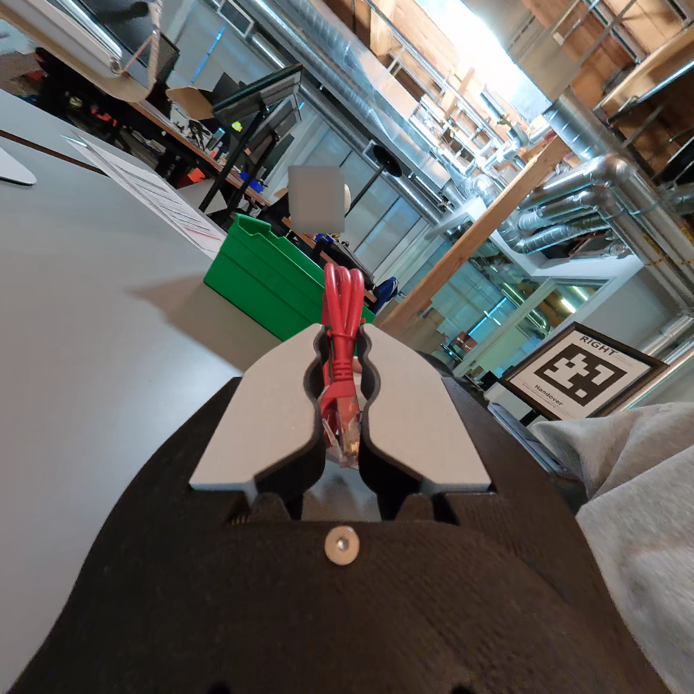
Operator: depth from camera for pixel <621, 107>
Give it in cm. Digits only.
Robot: 219.0
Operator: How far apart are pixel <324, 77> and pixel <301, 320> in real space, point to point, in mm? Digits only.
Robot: 6074
